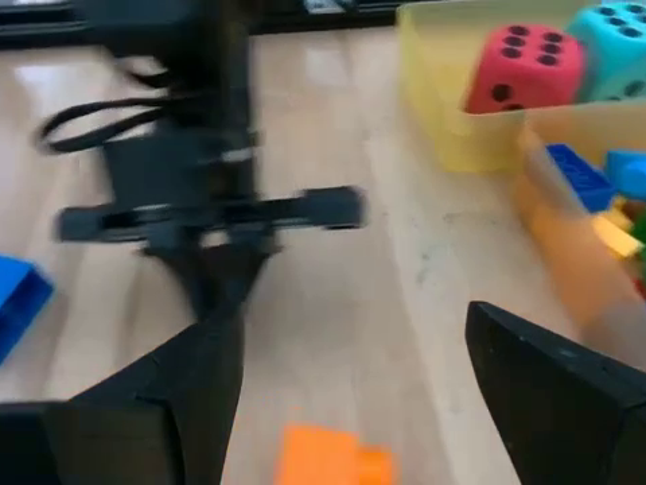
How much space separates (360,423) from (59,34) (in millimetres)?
539

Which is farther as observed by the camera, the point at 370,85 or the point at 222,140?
the point at 370,85

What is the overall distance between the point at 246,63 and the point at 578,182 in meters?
0.23

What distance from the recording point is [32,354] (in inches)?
11.01

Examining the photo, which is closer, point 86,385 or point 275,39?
point 86,385

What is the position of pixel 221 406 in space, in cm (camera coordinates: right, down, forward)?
(-2.0, 3.2, 8.6)

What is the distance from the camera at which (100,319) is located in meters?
0.29

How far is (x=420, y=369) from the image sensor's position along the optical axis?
0.900 ft

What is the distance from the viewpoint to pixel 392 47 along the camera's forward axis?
1.658 ft

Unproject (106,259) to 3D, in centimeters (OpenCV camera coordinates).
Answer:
(-16.2, 1.3, 32.6)

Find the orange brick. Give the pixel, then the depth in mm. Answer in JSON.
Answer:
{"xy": [337, 456], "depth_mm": 222}

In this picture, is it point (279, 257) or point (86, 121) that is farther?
point (86, 121)

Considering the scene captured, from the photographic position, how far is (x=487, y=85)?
14.01 inches

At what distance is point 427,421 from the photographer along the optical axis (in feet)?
0.84

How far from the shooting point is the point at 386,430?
253 millimetres

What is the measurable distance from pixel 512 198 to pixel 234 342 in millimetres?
323

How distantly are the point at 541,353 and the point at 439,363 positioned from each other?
21.1 centimetres

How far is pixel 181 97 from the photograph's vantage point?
228 mm
